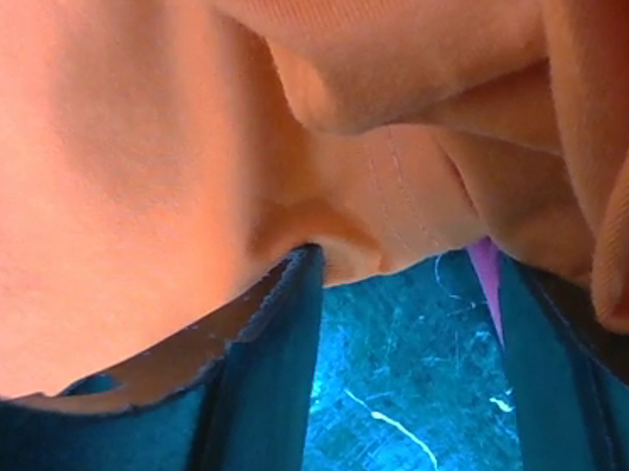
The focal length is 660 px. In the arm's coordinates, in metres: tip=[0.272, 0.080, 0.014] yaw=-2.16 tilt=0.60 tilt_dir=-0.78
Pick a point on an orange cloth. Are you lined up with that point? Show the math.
Orange cloth: pixel (601, 17)
Spot straight below the gripper: (406, 262)
Gap right in the picture ≈ 0.009 m
Gap up in the picture ≈ 0.057 m
Picture right, in the arm's axes = (cos(yaw), sin(yaw)) = (cos(-2.16), sin(-2.16)) = (-0.556, -0.831)
Picture up, in the arm's axes = (-sin(yaw), cos(yaw)) = (0.831, -0.556)
Move = gap right × picture right + gap up × picture up = 0.009 × (-0.556, -0.831) + 0.057 × (0.831, -0.556) = (0.042, -0.039) m
Goal = tip + move = (0.272, 0.080) + (0.042, -0.039) = (0.314, 0.041) m
Length of the move = √(0.042² + (-0.039)²) = 0.057 m
Lined up (within 0.02 m)? 0.057 ≥ 0.02, so no
